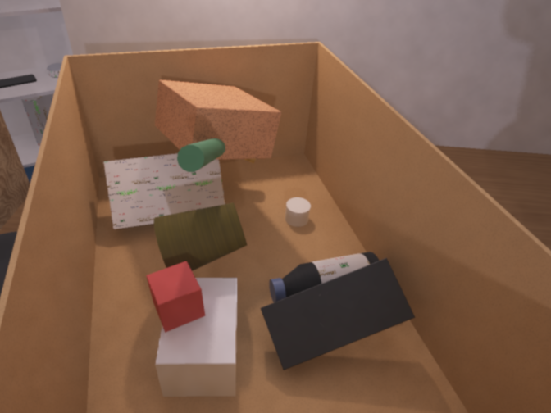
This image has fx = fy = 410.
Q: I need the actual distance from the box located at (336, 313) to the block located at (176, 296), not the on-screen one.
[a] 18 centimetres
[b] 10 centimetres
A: [a]
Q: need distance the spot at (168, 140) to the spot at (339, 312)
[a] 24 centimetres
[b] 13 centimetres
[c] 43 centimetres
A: [c]
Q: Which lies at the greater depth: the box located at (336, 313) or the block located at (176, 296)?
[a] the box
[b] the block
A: [a]
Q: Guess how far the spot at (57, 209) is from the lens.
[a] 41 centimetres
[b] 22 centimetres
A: [a]
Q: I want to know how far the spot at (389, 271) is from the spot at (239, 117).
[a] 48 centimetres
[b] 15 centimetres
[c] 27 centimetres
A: [c]
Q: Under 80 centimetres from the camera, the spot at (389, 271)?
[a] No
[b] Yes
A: [b]
